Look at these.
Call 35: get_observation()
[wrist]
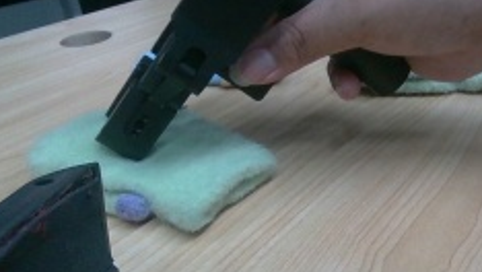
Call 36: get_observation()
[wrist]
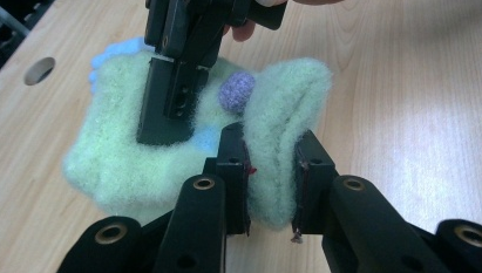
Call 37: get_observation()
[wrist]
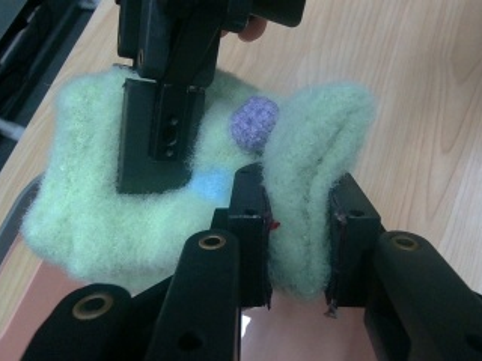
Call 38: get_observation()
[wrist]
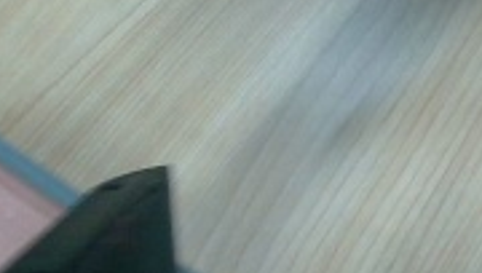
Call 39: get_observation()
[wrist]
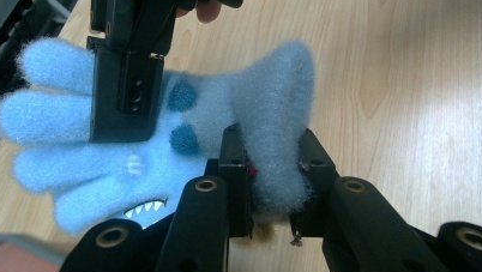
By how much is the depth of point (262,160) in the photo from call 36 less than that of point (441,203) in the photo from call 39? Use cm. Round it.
10 cm

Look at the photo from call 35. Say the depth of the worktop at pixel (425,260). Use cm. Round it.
About 17 cm

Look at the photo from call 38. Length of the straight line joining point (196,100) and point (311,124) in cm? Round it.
About 5 cm

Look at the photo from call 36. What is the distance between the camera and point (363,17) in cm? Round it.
About 24 cm

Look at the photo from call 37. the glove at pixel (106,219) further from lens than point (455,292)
Yes

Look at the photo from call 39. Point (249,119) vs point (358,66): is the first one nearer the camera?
Yes

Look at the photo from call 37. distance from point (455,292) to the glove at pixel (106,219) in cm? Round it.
About 9 cm

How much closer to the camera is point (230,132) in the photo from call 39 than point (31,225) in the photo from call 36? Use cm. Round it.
14 cm

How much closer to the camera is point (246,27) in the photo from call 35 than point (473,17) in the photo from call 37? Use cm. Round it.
7 cm

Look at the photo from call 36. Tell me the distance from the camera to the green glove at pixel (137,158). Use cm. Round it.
About 9 cm

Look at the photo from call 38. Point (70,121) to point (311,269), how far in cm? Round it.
About 12 cm

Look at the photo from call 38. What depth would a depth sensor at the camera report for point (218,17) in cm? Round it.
About 26 cm

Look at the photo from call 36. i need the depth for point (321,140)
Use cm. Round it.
About 20 cm

